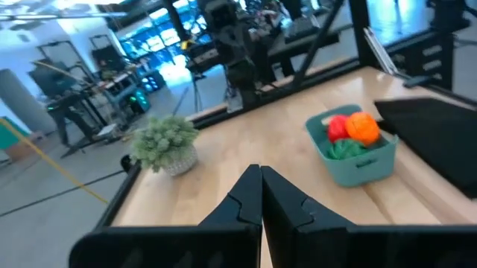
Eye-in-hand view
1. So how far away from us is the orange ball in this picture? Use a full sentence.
The orange ball has a depth from the camera of 36.5 centimeters.
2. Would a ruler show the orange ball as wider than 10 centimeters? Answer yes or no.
no
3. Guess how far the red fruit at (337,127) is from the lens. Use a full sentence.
From where the picture was taken, the red fruit at (337,127) is about 41.3 centimeters away.
